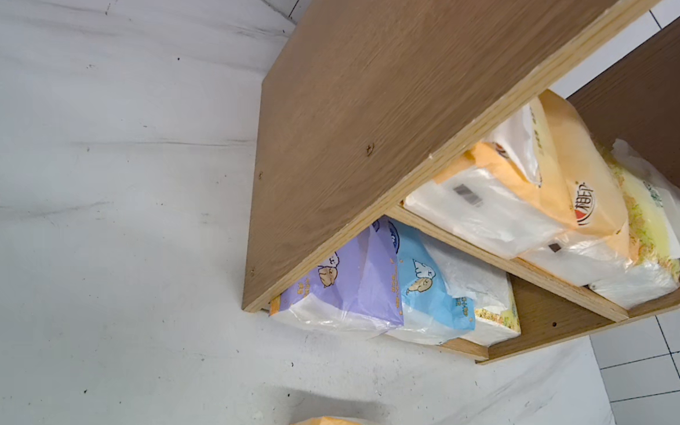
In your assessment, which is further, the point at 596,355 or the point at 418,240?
the point at 596,355

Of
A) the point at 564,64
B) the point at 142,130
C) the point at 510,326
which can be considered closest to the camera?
the point at 564,64

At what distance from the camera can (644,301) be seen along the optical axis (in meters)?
0.350

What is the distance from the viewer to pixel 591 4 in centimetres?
14.6

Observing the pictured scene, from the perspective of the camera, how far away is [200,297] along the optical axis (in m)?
0.293

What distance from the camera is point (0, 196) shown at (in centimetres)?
24.0

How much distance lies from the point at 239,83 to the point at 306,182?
7.80 inches

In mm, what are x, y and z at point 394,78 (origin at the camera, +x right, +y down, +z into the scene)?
(31, -70, 235)

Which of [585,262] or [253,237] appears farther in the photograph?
[253,237]

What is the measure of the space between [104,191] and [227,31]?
250mm

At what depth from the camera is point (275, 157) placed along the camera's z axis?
1.151ft

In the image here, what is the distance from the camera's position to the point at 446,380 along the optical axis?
0.432 m

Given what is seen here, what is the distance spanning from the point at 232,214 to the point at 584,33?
0.278 meters

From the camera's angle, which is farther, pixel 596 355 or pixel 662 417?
pixel 596 355

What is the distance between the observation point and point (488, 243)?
0.783 ft

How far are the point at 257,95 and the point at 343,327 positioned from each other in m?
0.266

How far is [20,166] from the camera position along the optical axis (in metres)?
0.256

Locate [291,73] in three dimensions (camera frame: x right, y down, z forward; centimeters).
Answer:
(-4.7, -12.1, 38.7)

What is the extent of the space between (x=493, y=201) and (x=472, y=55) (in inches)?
2.65

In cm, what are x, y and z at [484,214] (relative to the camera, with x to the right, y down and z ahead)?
(7.8, 0.2, 21.7)

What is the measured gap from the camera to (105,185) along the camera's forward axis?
286 mm

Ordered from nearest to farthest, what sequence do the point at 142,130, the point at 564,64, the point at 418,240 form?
the point at 564,64, the point at 142,130, the point at 418,240

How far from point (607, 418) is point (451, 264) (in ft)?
1.720
